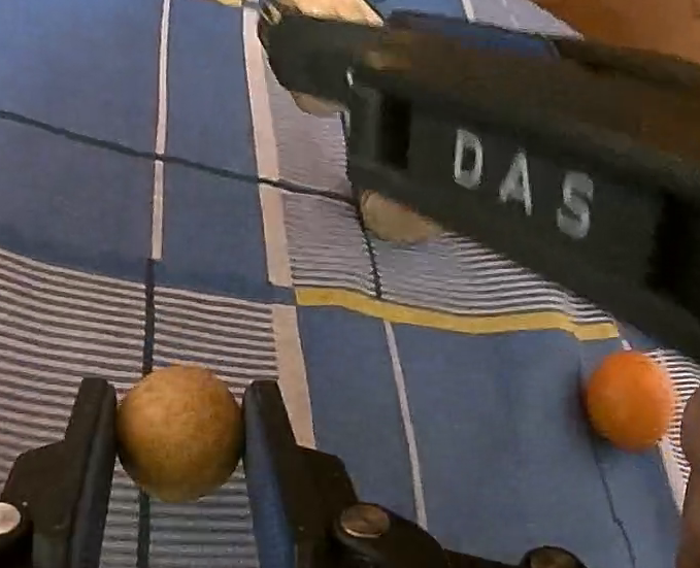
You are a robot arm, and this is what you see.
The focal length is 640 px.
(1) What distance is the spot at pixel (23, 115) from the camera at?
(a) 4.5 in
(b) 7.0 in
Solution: (b) 7.0 in
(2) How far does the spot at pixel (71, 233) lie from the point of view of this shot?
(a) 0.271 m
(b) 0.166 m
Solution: (b) 0.166 m
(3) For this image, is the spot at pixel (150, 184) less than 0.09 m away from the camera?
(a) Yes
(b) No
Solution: (b) No
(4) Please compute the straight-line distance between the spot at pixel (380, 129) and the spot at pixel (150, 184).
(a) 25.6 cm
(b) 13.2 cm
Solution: (b) 13.2 cm
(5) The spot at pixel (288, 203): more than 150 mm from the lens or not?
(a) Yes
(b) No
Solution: (a) Yes
